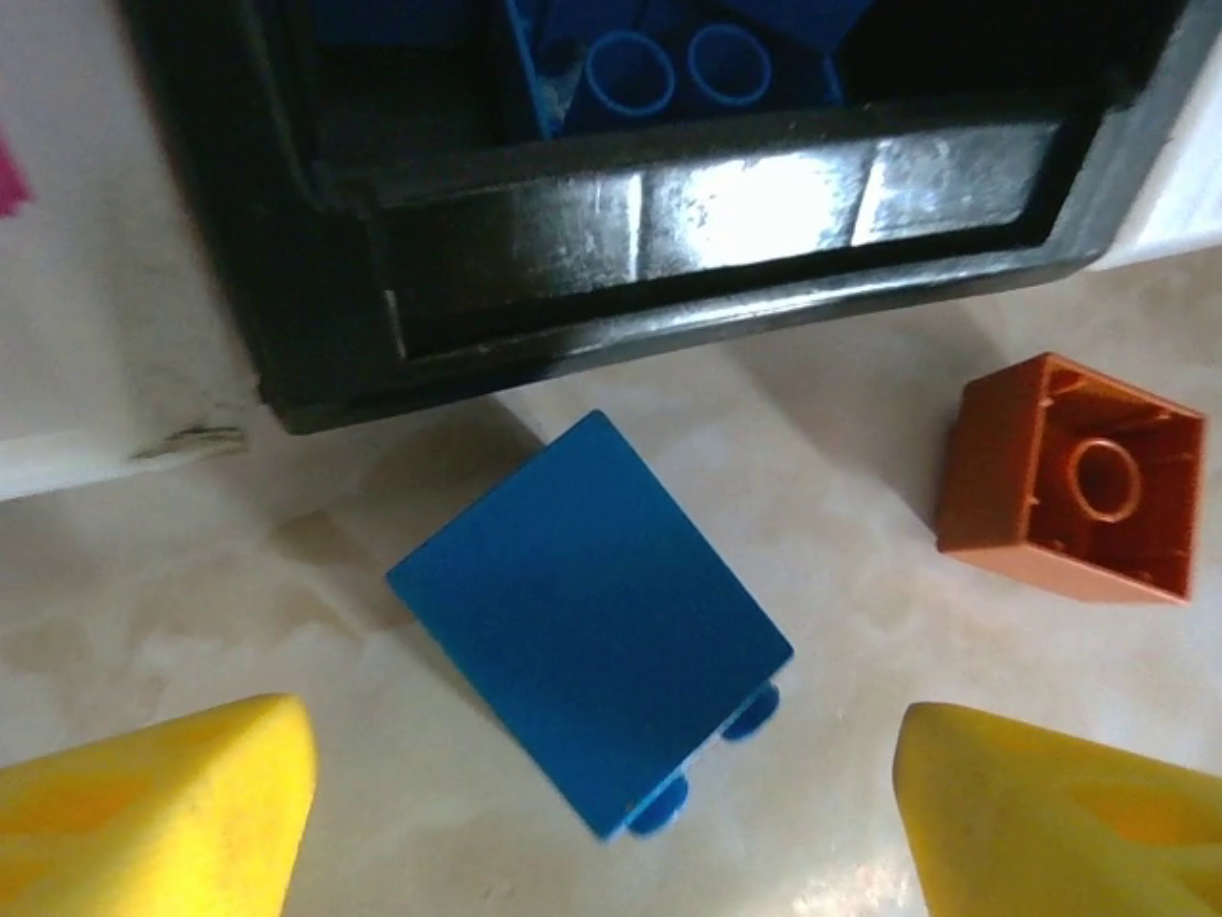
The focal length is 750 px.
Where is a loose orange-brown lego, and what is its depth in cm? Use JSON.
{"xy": [1072, 480], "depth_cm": 11.5}
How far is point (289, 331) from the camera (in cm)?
7.5
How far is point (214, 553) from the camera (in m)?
0.11
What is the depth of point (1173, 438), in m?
0.12
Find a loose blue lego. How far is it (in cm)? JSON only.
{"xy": [590, 619], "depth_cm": 8.5}
